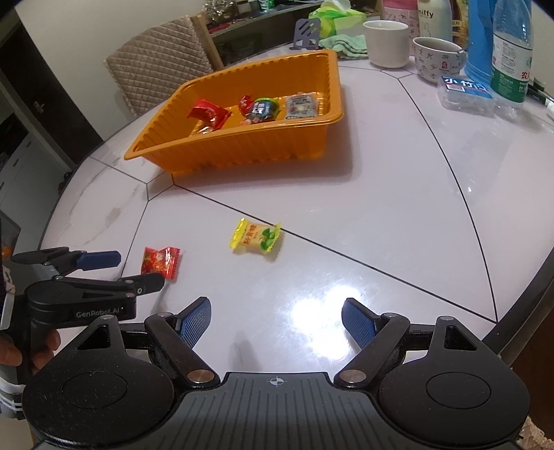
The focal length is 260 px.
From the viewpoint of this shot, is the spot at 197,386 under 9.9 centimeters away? yes
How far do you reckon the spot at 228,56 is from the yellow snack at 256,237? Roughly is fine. It's about 1.33 meters.
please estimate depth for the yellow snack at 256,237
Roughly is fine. 0.23 meters from the camera.
